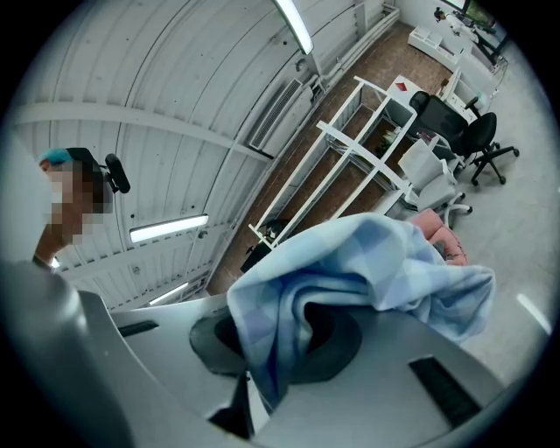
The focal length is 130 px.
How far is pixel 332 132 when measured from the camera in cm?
158.5

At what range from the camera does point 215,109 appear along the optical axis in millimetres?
1310

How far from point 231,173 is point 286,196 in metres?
1.18

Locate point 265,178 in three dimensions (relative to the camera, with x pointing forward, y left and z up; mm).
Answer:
(2809, 324, 966)

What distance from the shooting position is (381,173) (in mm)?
1888

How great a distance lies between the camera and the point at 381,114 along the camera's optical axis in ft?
5.20

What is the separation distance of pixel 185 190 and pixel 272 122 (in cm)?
176.4

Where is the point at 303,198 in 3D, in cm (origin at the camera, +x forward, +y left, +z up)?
(260.5, -45.4, 48.1)

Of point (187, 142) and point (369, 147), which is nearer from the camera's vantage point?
point (187, 142)

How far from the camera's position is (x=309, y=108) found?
6.770 feet

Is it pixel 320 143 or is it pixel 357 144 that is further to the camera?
pixel 320 143

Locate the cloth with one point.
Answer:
(350, 271)

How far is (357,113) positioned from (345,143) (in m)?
1.11

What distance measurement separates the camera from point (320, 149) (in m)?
2.03

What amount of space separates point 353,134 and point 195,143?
2558mm

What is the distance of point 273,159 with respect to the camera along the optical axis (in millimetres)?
2636

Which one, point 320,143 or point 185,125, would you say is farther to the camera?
point 320,143

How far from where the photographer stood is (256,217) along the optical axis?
322.1cm
